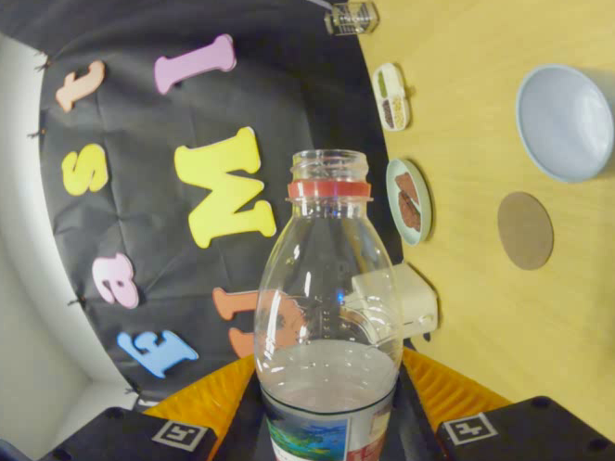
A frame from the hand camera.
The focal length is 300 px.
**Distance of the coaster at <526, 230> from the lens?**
Somewhere near 11.7 in.

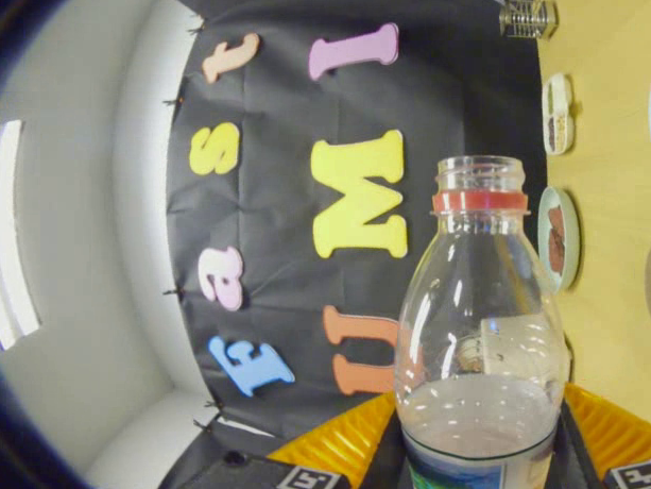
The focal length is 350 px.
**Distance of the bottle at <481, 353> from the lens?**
Somewhere near 3.3 in.

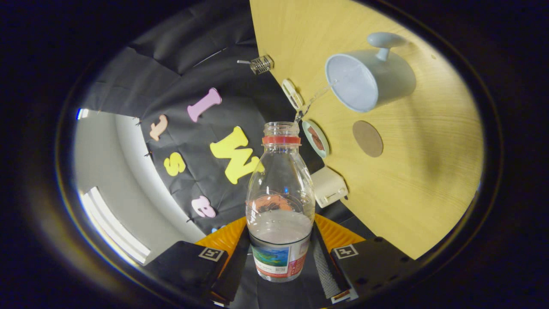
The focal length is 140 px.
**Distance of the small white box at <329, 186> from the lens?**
Somewhere near 22.1 in.

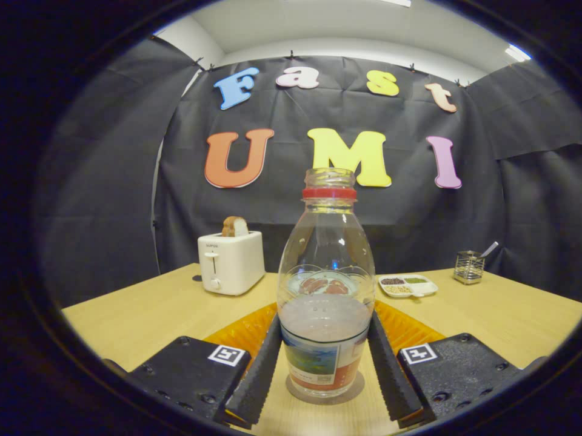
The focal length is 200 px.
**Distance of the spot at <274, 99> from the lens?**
Somewhere near 32.0 in.

